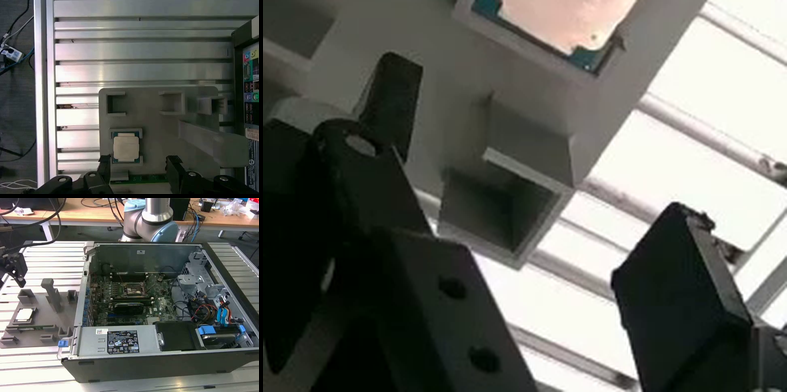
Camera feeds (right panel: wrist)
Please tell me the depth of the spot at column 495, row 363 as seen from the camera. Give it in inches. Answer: 3.1 in
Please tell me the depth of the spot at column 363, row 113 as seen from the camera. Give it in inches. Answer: 5.1 in
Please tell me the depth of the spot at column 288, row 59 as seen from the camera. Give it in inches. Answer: 9.3 in
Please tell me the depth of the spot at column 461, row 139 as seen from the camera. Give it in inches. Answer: 11.6 in
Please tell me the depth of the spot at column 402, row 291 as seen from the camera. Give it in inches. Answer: 3.3 in
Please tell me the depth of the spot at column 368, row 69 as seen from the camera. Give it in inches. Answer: 11.0 in
